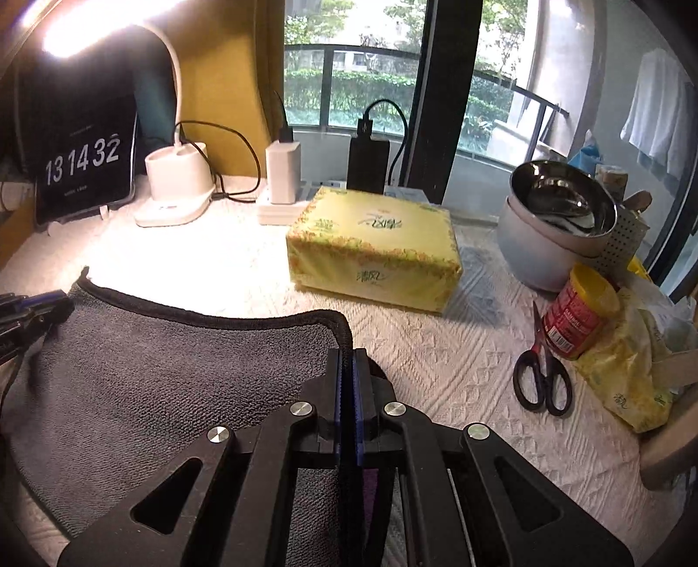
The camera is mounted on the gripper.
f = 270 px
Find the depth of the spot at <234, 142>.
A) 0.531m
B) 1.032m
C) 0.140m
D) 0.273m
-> D
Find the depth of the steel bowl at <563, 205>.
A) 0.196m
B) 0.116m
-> A
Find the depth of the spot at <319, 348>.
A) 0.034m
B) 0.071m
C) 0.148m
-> C
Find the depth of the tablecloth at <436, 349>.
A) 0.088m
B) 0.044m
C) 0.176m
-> C
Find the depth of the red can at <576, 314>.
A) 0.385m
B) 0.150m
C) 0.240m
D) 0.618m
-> B
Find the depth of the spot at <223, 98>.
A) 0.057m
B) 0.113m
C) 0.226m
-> C
